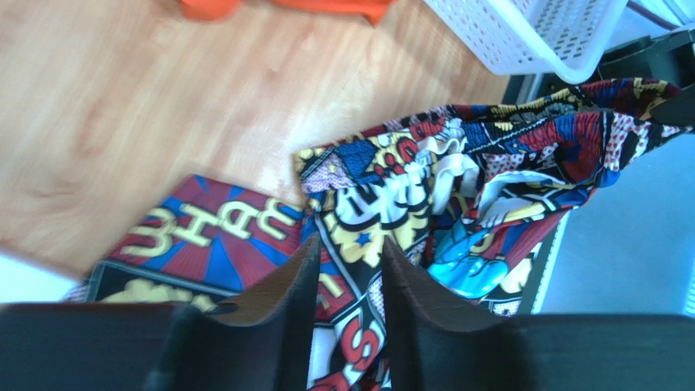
Which one is deeper in the image, the point at 240,187 or the point at 411,61?
[A] the point at 411,61
[B] the point at 240,187
A
Estimate the distance between the camera and the point at 183,288.
[A] 6.1 in
[B] 11.2 in
[C] 20.4 in
B
Work out how far the point at 322,142 is from the camera's viewpoint.
[A] 25.2 in
[B] 14.0 in
[C] 45.6 in
[D] 82.5 in
B
Please compute the straight-line distance between the point at 274,99 and the point at 411,61.
[A] 13.4 in
[B] 6.5 in
B
